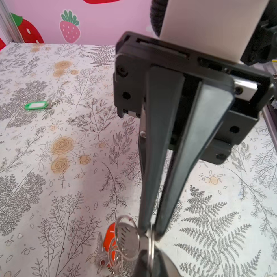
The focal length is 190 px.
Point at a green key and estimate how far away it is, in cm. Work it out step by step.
Position in the image: (36, 105)
Edge pixels: (24, 106), (48, 104)
Span in pixels = √((48 - 24)² + (106 - 104)²) = 24 px
True span ≈ 5.1 cm
Distance from the camera = focal length · true span / span in pixels = 190 · 5.1 / 24 = 40.4 cm
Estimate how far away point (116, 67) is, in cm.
11.9
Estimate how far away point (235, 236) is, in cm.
24.1
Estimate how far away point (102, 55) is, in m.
0.539
